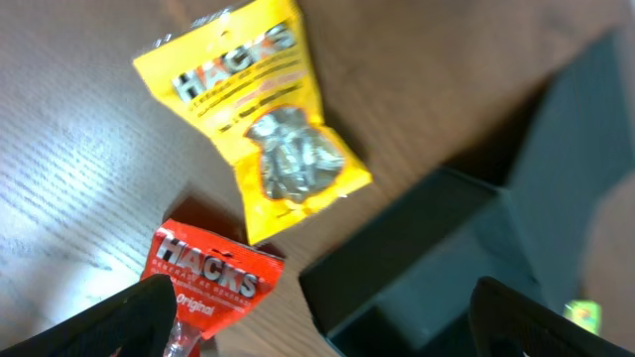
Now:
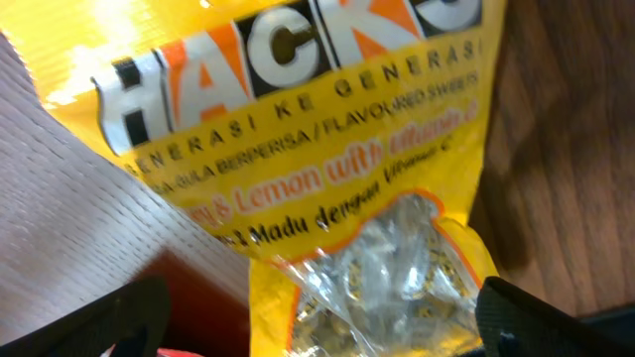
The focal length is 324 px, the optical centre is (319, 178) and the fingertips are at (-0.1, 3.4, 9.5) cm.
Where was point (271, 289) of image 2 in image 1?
[248, 170]
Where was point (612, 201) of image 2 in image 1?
[389, 113]
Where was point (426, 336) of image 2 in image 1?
[327, 183]
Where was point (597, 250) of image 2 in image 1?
[397, 140]
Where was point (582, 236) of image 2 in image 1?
[386, 134]
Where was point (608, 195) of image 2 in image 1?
[386, 110]
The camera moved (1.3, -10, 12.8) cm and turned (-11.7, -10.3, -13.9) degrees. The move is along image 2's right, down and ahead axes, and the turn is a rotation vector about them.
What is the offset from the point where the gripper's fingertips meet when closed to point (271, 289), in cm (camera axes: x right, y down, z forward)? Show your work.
Same point in image 1: (248, 170)
Lens distortion: small
Without the rotation = (248, 170) rotated by (11.7, 10.3, 13.9) degrees = (318, 94)
Shift in y = 94 − 289 = -195 px
Pixels from centre = 94 − 178 = -84 px
Depth = (focal length × move down − pixels from centre × move ahead) / shift = (324 × (-10) − (-84) × 12.8) / (-195) = (-3240 − (-1075.2)) / (-195) = -2164.8 / (-195) = 11.1 cm
Right of the camera = (x − centre x) × depth / focal length = (271 − 319) × 11.1 / 324 = -1.6 cm
Down from the camera = (y − centre y) × depth / focal length = (289 − 178) × 11.1 / 324 = 3.8 cm
From the fingertips = (right, down, depth) − fingertips = (-1.6, 3.8, 11.1) − (-0.1, 3.4, 9.5) = (-1.5, 0.4, 1.6) cm
Would the fingertips close on that exact spot? maybe
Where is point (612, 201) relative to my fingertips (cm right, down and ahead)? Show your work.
Same point in image 1: (389, 113)
Lens distortion: small
Without the rotation = (389, 113) rotated by (11.7, 10.3, 13.9) degrees = (484, 63)
Shift in y = 63 − 201 = -138 px
Pixels from centre = 63 − 178 = -115 px
Depth = (focal length × move down − pixels from centre × move ahead) / shift = (324 × (-10) − (-115) × 12.8) / (-138) = (-3240 − (-1472)) / (-138) = -1768 / (-138) = 12.8 cm
Right of the camera ≈ 11.8 cm
Down from the camera ≈ 0.9 cm
From the fingertips = (right, down, depth) − fingertips = (11.8, 0.9, 12.8) − (-0.1, 3.4, 9.5) = (11.9, -2.5, 3.3) cm
Would the fingertips close on that exact spot? no
